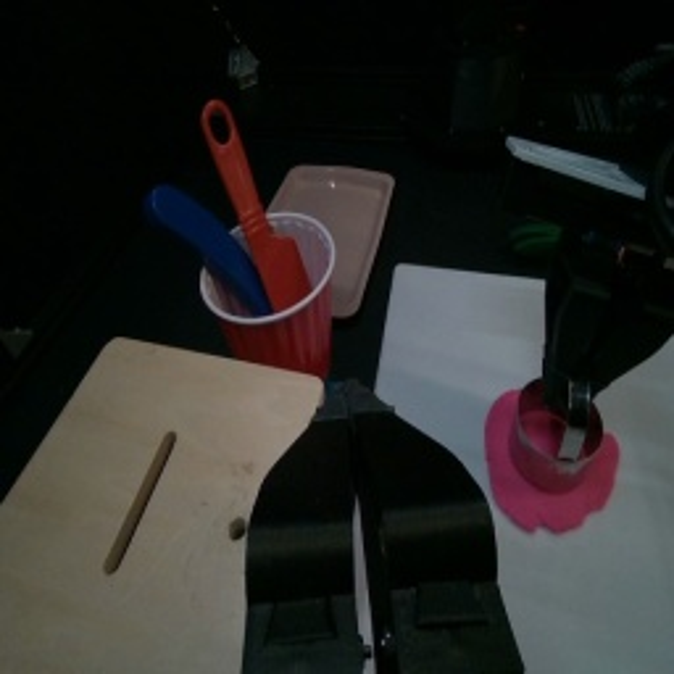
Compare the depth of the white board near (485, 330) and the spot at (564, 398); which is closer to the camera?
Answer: The spot at (564, 398), I think.
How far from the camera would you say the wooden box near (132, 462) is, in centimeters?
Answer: Approximately 21.6 cm.
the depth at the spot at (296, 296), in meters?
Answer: Its depth is about 0.344 m.
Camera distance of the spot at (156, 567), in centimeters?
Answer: 18.4 cm, roughly.
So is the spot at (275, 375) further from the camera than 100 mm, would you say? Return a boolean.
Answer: true
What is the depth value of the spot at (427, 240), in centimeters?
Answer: Estimated at 47.6 cm.
